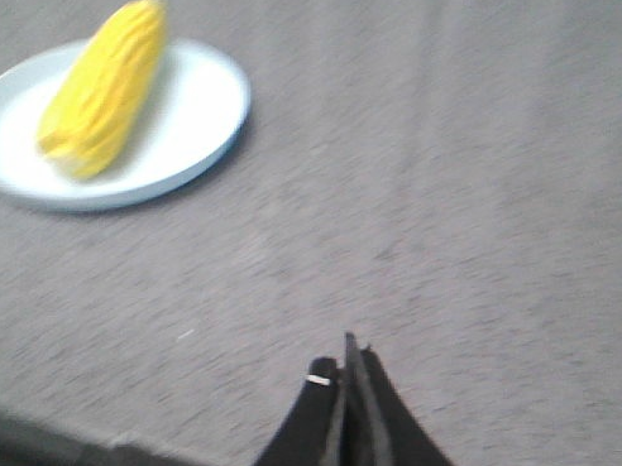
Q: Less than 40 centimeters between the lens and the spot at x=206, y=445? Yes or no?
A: yes
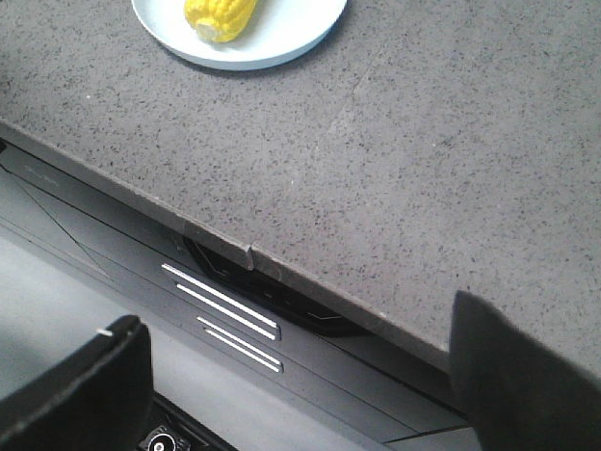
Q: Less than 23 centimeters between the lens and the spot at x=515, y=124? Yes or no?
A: no
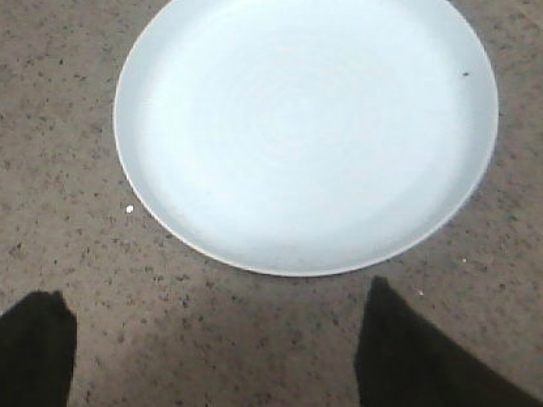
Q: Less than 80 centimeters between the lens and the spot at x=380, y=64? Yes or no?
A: yes
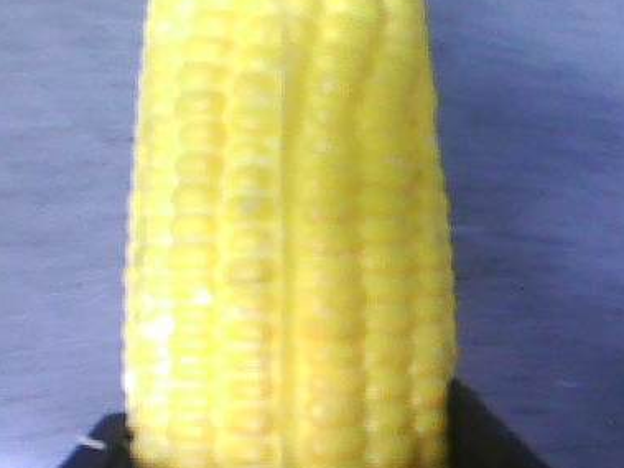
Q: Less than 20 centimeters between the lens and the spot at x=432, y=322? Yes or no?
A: yes
